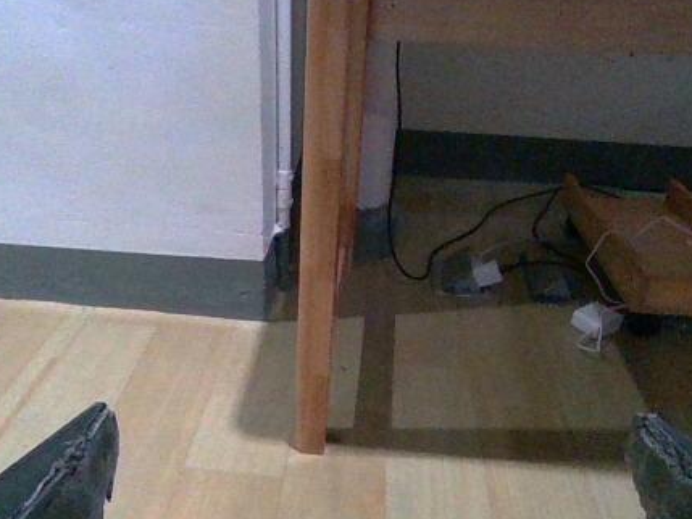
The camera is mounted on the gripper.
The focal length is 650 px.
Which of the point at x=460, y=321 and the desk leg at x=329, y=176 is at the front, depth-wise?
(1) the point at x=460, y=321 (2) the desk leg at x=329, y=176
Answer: (2)
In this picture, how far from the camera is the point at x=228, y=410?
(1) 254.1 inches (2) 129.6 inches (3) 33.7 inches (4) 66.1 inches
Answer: (3)
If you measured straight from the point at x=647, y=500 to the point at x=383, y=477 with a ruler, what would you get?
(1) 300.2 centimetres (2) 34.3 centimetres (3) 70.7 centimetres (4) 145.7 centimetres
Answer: (3)
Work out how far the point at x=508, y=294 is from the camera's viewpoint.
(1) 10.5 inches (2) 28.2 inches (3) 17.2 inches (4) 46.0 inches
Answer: (4)
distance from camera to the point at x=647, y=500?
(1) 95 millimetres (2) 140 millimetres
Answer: (1)
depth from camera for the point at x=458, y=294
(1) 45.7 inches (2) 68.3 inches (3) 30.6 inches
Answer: (1)
